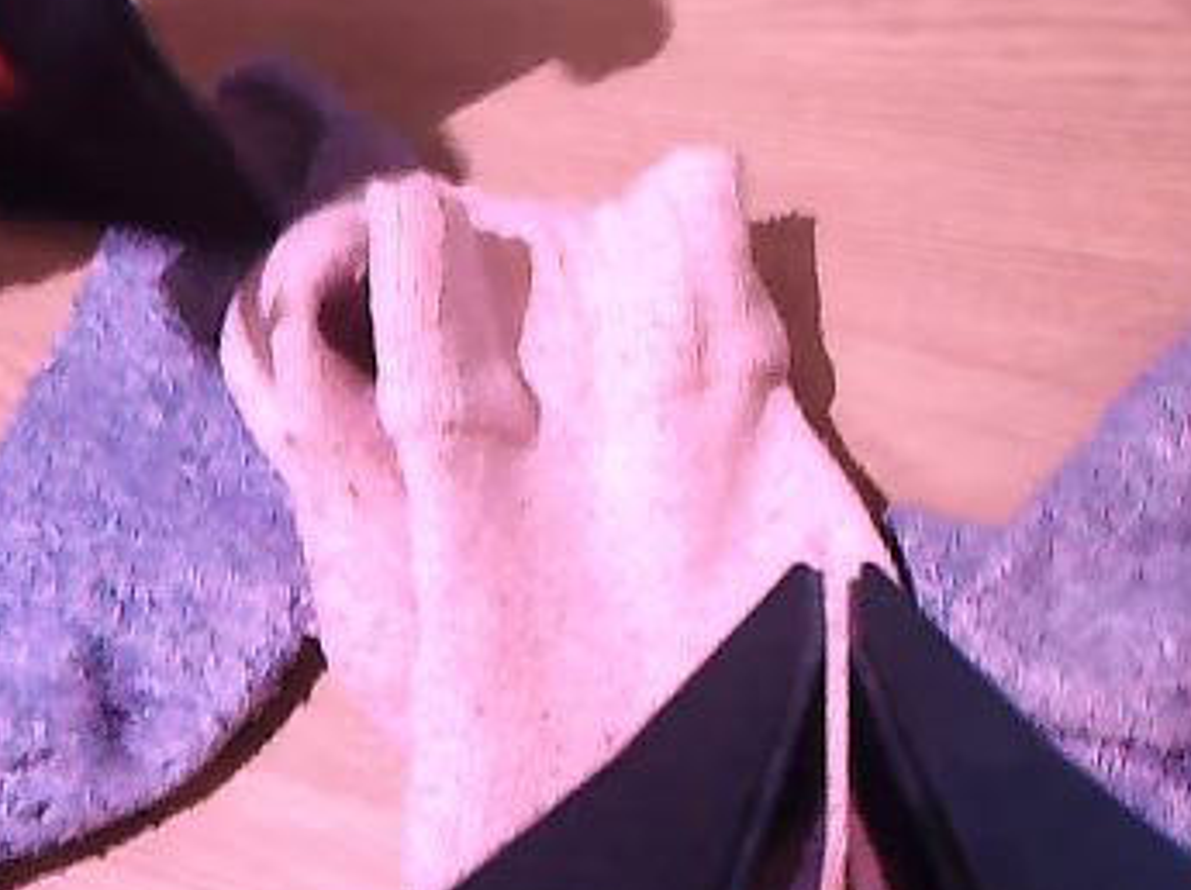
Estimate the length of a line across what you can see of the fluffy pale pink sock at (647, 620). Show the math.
Real size ≈ 10.4 cm
Opposite edges: (375, 715), (877, 540)
Apparent size = √((877 - 375)² + (715 - 540)²) = 532 px
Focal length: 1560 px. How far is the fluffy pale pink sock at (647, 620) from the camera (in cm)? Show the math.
Depth = focal length × real size / apparent size = 1560 × 10.4 / 532 = 30.5 cm
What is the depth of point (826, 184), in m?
0.378
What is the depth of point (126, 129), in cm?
30.5
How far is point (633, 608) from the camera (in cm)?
30.8
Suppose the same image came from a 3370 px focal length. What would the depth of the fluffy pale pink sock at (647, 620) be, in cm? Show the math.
Depth = focal length × real size / apparent size = 3370 × 10.4 / 532 = 65.9 cm
